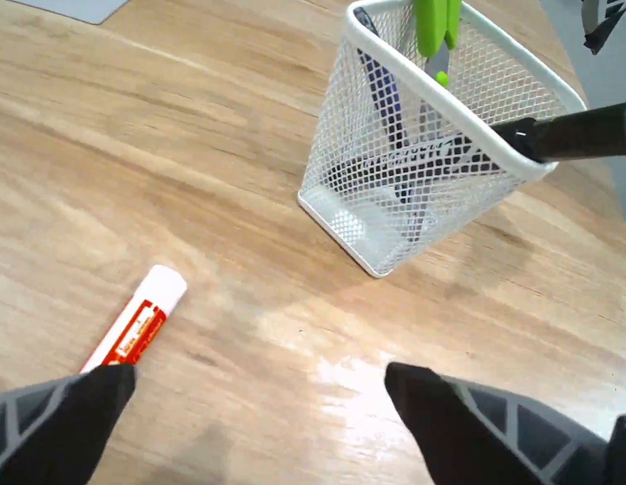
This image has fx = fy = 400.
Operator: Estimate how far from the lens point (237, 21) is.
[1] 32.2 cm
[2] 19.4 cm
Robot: 1
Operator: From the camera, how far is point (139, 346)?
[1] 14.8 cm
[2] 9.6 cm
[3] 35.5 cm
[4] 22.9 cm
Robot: 1
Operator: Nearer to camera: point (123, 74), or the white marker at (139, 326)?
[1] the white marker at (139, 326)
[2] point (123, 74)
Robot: 1
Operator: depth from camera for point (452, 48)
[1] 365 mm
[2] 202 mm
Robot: 2
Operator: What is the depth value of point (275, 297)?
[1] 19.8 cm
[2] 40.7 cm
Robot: 1
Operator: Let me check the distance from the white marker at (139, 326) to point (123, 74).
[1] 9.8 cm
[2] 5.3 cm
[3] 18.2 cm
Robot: 3
